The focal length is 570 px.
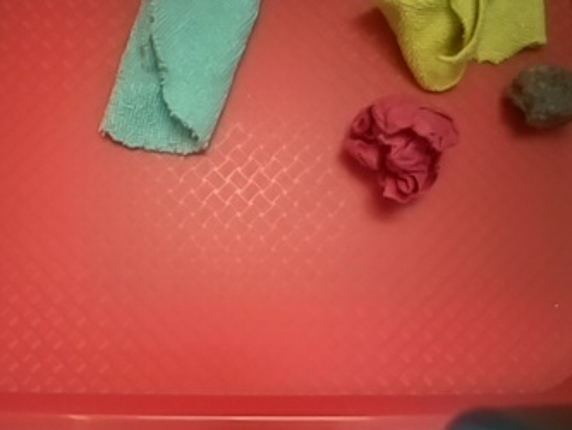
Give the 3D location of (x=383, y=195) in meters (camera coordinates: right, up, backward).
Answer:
(0.052, 0.010, -0.309)

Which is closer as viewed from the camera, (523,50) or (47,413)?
(47,413)

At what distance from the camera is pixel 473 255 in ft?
1.01

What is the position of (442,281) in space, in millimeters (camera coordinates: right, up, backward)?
(83, -35, -305)

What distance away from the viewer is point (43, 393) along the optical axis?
0.27 metres

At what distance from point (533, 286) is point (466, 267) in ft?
0.13

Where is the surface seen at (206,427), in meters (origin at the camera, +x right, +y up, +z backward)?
(-0.038, -0.102, -0.264)

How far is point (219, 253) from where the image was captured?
0.29m

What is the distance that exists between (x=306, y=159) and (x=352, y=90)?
0.05m

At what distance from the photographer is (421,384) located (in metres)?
0.29

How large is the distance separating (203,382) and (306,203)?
108 mm

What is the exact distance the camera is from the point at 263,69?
0.32 m

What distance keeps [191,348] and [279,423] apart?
5.9 cm

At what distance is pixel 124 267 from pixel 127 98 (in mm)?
87

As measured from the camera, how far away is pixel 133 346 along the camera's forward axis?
0.28m

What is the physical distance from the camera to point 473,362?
0.30 m

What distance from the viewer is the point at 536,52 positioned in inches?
13.13

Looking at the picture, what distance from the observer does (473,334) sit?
302mm

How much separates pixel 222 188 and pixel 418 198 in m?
0.10
